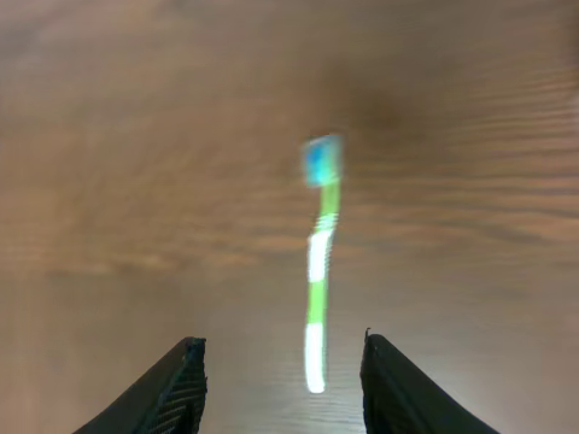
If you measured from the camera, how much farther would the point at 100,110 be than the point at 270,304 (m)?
0.063 m
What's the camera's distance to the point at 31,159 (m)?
0.383 m
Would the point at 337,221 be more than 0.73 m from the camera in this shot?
no
